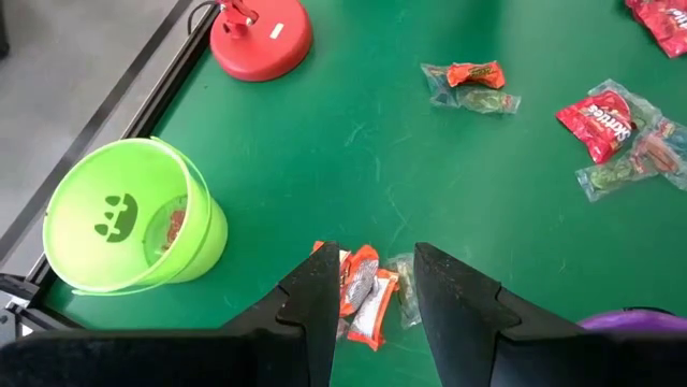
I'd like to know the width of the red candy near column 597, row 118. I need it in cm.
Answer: About 6.7 cm
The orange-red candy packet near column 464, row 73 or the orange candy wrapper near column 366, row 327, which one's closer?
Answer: The orange candy wrapper
